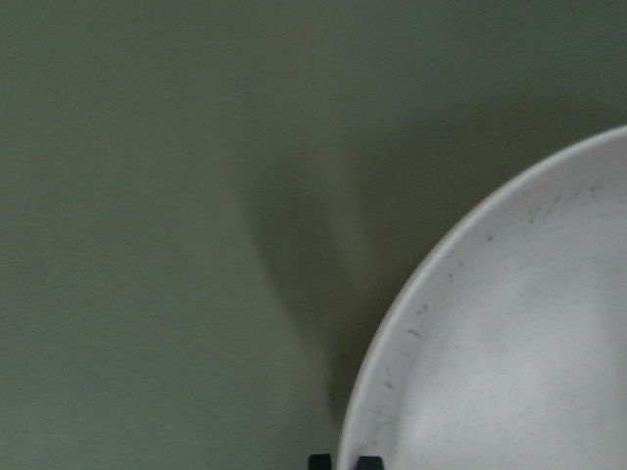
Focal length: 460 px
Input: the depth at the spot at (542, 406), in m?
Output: 0.167m.
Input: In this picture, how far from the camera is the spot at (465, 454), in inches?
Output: 6.4in.
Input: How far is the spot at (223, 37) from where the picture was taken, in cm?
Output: 15.0cm.
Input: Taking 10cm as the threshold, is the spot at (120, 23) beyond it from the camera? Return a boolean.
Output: True
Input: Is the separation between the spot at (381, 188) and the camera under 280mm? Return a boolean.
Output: True
